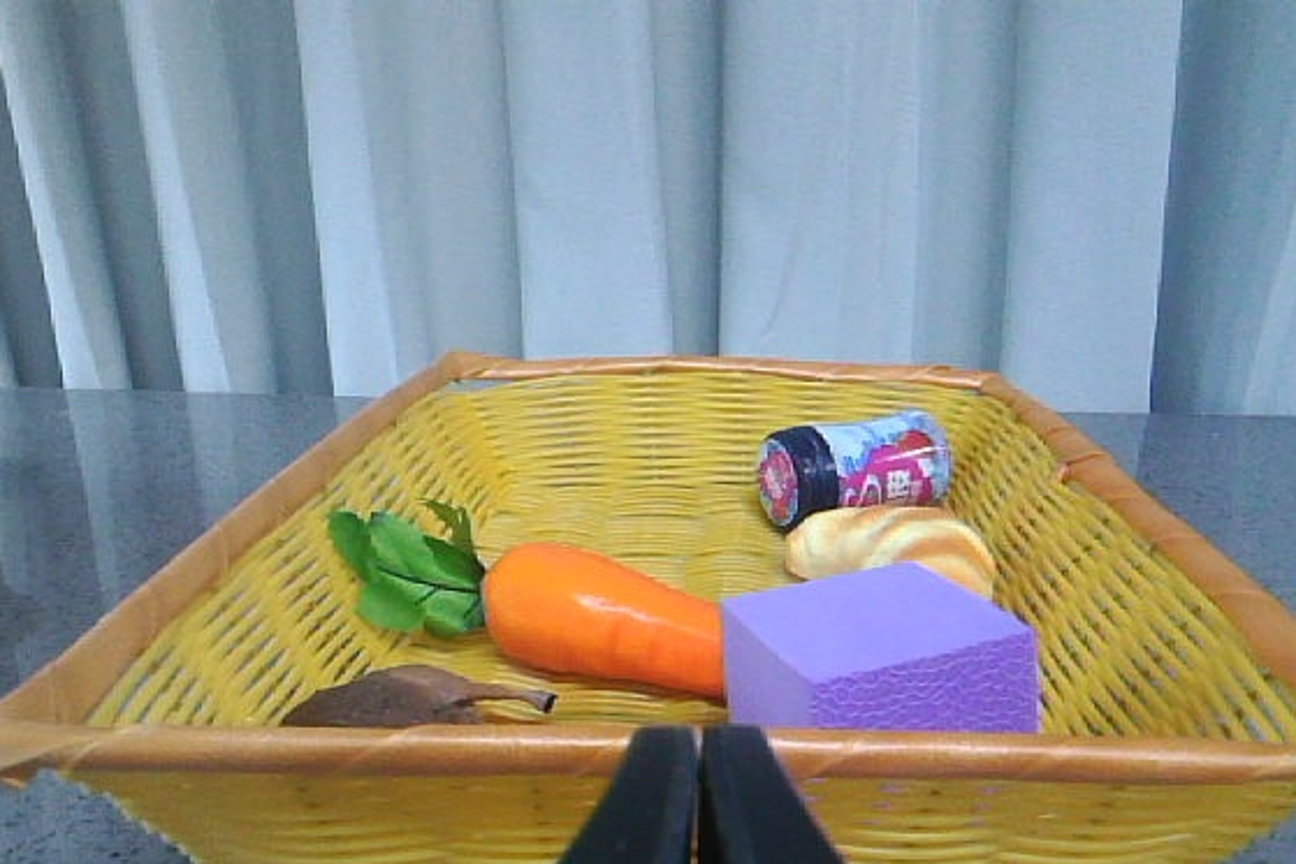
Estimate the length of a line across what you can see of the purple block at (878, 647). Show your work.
Real span ~ 7.4 cm
Edges: (724, 647), (1035, 647)
Span in pixels = 1035 - 724 = 311 px
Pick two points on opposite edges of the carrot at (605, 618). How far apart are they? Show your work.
Real span ~ 3.8 cm
Edges: (596, 677), (614, 561)
Span in pixels = sqrt((614 - 596)**2 + (677 - 561)**2) = 117 px
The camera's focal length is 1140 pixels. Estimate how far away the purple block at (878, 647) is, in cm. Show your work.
Distance = focal length * real span / span in pixels = 1140 * 7.4 / 311 = 27.1 cm
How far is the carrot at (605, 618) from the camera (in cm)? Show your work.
Distance = focal length * real span / span in pixels = 1140 * 3.8 / 117 = 37.0 cm
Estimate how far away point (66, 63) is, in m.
0.696
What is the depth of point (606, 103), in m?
0.662
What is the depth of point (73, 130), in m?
0.712
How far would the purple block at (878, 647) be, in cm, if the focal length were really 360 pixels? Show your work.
Distance = focal length * real span / span in pixels = 360 * 7.4 / 311 = 8.6 cm
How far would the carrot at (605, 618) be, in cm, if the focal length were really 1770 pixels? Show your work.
Distance = focal length * real span / span in pixels = 1770 * 3.8 / 117 = 57.5 cm
